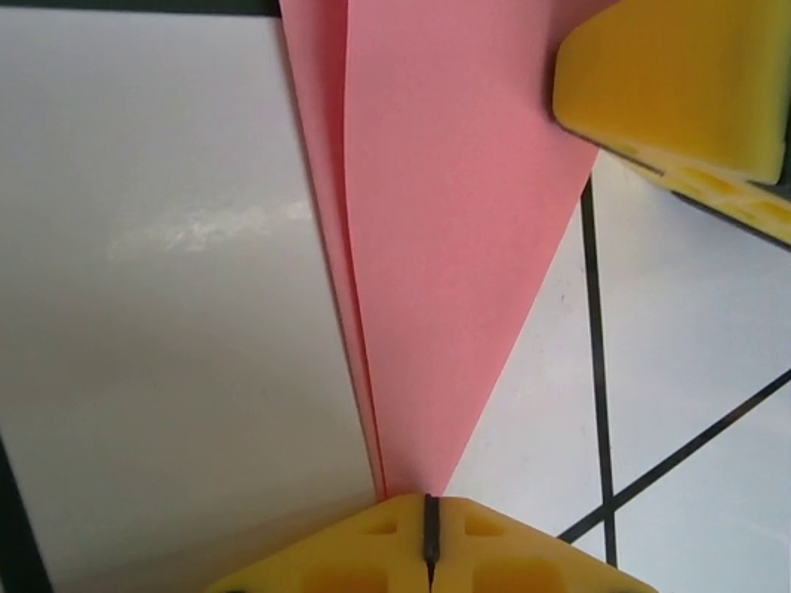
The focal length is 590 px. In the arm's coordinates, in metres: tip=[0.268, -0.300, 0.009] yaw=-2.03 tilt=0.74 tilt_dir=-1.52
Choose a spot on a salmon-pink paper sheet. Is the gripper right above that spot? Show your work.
Salmon-pink paper sheet: pixel (449, 181)
Spot straight below the gripper: (419, 521)
Error right in the image: about 0.005 m
Error up in the image: about 0.055 m
Image right, in the arm's axes = (cos(yaw), sin(yaw)) = (cos(-2.03), sin(-2.03)) = (-0.443, -0.896)
Image up, in the arm's axes = (-sin(yaw), cos(yaw)) = (0.896, -0.443)
Move = error right * image right + error up * image up = 0.005 * (-0.443, -0.896) + 0.055 * (0.896, -0.443) = (0.047, -0.029) m
Goal = tip + move = (0.268, -0.300) + (0.047, -0.029) = (0.315, -0.329) m
Length of the move = sqrt(0.047^2 + (-0.029)^2) = 0.055 m
Lined up (within 0.02 m)? 0.055 >= 0.02, so no
